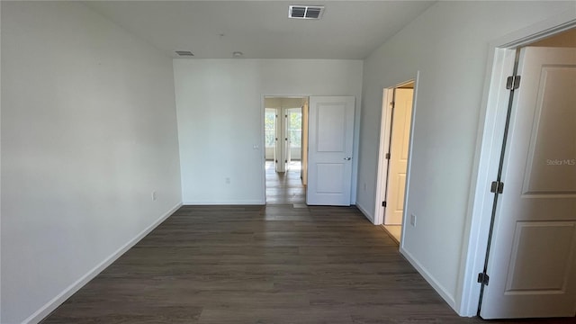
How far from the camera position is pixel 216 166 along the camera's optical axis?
4469 millimetres

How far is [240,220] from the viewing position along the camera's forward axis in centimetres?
382

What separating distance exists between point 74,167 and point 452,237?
3.31 m

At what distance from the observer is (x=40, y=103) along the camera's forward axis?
1836 millimetres

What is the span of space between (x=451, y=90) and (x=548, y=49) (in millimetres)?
572

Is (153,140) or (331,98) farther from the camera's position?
(331,98)

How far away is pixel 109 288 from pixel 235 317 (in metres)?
1.26

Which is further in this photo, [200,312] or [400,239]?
[400,239]

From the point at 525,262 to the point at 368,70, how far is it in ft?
10.2

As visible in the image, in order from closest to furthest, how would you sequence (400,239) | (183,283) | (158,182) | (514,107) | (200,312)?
(514,107) → (200,312) → (183,283) → (400,239) → (158,182)

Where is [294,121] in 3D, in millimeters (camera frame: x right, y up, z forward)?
(229, 1389, 8281)

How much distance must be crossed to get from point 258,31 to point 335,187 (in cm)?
285

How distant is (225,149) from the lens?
4.42 m

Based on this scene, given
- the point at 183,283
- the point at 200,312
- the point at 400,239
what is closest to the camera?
the point at 200,312

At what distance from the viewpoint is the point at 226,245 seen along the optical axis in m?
3.05

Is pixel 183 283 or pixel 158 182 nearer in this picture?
pixel 183 283

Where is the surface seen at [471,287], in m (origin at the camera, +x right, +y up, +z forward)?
(1.41, -0.97, 1.89)

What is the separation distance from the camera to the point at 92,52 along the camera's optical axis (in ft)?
7.69

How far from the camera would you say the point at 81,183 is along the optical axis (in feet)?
7.30

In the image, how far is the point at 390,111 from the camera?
133 inches

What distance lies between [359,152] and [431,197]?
2.10 m

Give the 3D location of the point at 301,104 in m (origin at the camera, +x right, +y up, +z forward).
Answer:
(0.40, 1.77, 7.57)

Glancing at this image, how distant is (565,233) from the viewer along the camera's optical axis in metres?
1.73
